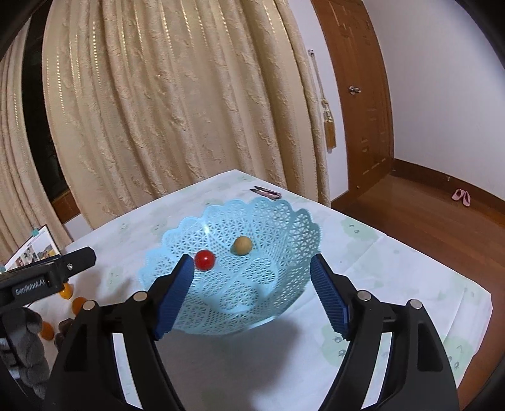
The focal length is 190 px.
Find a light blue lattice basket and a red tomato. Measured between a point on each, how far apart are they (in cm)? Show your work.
Light blue lattice basket: pixel (284, 228), depth ≈ 25.7 cm
Red tomato: pixel (204, 259), depth ≈ 24.8 cm
Offset in the image plane ≈ 11.4 cm
Depth offset = 25.7 − 24.8 = 0.9 cm
Distance = √(offset in the image plane² + depth offset²) = √(11.4² + 0.9²) = 11.4 cm
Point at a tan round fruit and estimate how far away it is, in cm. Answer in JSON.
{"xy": [242, 246], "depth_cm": 25.8}
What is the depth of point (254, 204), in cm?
29.1
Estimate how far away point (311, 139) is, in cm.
89.6
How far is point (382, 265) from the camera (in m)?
0.185
